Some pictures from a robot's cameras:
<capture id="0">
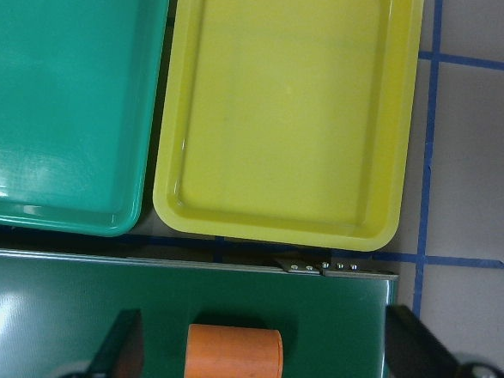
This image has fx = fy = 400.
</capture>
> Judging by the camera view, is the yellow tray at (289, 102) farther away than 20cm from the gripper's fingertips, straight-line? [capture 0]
Yes
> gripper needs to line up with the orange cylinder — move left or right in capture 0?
Left
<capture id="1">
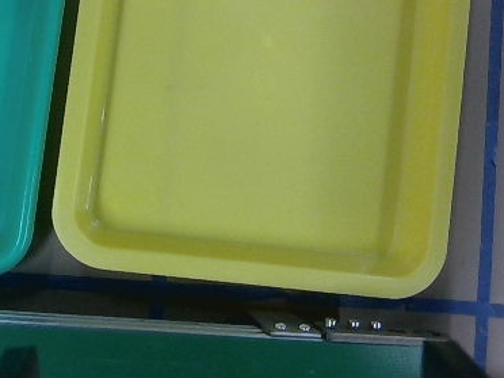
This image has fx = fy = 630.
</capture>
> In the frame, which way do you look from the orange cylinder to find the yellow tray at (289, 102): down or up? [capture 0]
Up
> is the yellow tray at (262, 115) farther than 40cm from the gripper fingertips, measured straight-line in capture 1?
No
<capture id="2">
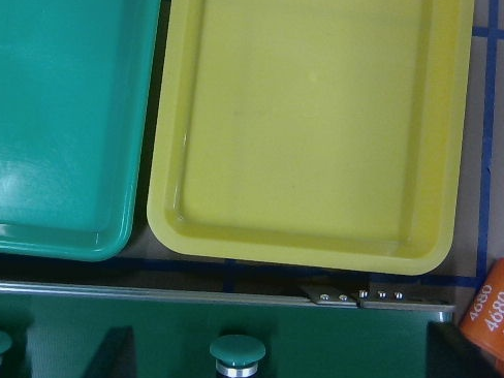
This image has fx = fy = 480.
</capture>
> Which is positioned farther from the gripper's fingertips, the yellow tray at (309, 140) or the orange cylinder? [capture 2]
The orange cylinder
